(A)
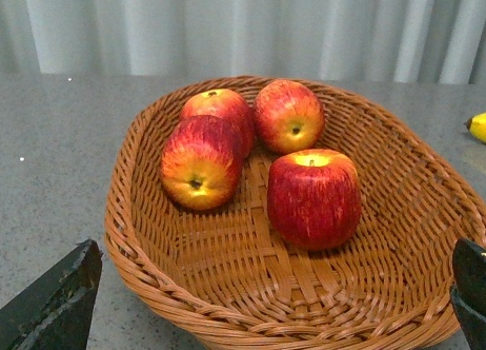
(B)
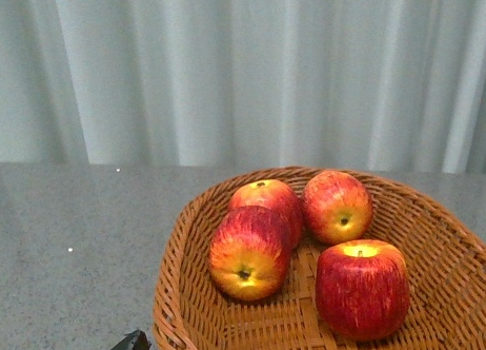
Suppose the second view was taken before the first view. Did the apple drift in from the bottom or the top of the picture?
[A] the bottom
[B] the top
A
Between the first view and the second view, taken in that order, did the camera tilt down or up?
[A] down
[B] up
B
